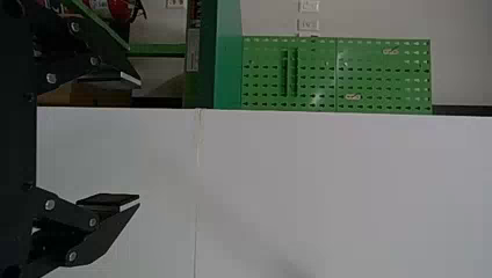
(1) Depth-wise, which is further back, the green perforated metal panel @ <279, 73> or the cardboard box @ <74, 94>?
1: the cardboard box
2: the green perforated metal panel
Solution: 2: the green perforated metal panel
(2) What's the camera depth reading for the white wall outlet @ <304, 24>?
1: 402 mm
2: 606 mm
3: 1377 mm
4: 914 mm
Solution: 3: 1377 mm
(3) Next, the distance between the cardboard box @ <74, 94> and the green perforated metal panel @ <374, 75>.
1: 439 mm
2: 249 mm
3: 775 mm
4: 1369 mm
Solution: 4: 1369 mm
